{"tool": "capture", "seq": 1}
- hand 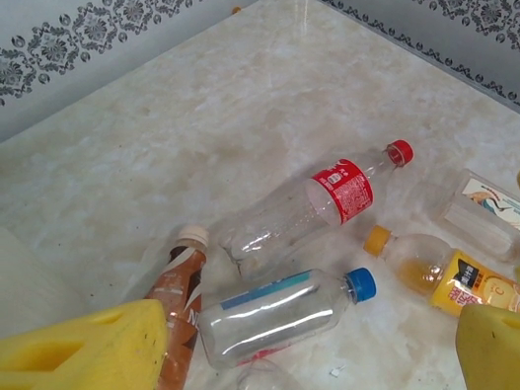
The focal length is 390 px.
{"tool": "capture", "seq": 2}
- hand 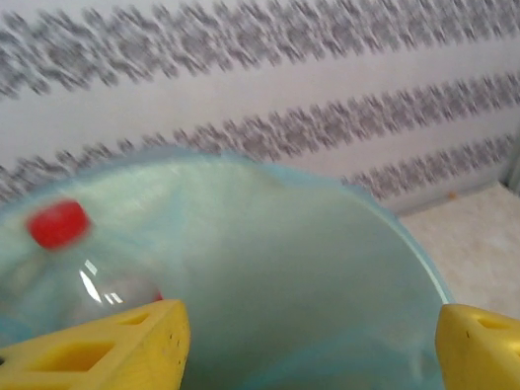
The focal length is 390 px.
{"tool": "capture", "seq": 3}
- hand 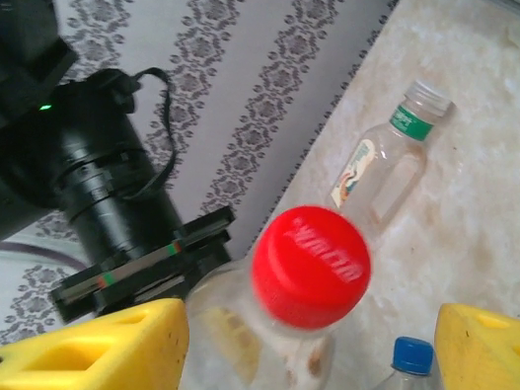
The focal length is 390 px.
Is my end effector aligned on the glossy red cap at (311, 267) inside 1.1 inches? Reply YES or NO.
YES
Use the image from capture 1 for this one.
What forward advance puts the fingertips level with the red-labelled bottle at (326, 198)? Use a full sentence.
The forward offset of the red-labelled bottle at (326, 198) from the gripper's fingertips along the gripper's axis is 11.0 inches.
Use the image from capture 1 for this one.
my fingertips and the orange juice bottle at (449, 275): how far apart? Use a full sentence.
From the end effector fingertips to the orange juice bottle at (449, 275) it is 11.6 inches.
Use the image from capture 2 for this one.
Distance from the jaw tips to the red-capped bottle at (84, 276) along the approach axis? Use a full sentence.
Looking down the gripper's axis, the fingertips are behind the red-capped bottle at (84, 276) by 5.2 inches.
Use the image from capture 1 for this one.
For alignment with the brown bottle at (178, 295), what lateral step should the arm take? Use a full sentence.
With respect to the gripper tips, the lateral displacement of the brown bottle at (178, 295) is 4.7 inches left.
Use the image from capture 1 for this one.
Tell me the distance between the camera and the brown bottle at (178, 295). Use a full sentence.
The camera is separated from the brown bottle at (178, 295) by 13.5 inches.
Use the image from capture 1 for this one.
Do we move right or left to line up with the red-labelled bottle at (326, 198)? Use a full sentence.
In the photo, the red-labelled bottle at (326, 198) is found to the right of the gripper.
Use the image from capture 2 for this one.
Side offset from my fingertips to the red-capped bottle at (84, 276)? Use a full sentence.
The lateral offset of the red-capped bottle at (84, 276) from the gripper fingertips is 6.0 inches left.
